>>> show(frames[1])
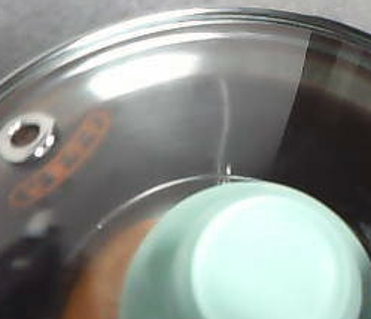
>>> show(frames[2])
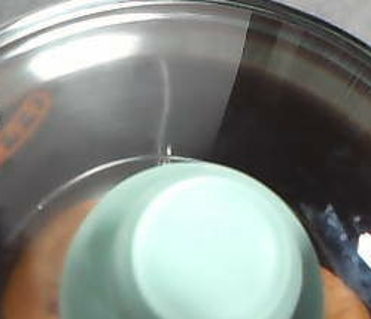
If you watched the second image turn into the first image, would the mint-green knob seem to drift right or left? right
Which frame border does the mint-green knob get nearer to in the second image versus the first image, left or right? left
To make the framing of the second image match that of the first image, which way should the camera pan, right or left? left
